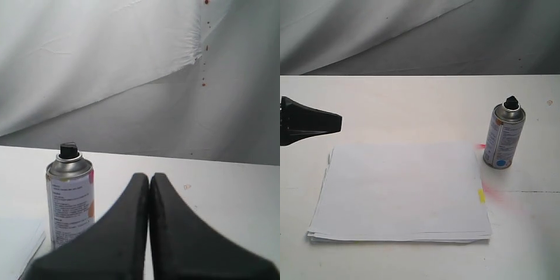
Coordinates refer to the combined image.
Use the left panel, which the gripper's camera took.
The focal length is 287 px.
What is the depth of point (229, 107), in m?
0.96
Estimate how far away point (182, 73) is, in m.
0.92
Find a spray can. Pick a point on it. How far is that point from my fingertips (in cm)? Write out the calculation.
Where the fingertips would meet: pixel (149, 208), depth ≈ 12.0 cm
Spray can: pixel (70, 194), depth ≈ 36.0 cm
Ahead = object depth − fingertip depth = 36.0 − 12.0 = 24.0 cm
Right of the fingertips ≈ -9.5 cm
Down from the fingertips ≈ 4.9 cm
Straight-line distance = √(ahead² + right² + down²) = √(24.0² + (-9.5)² + 4.9²) = 26.3 cm
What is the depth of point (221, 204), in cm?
53.6
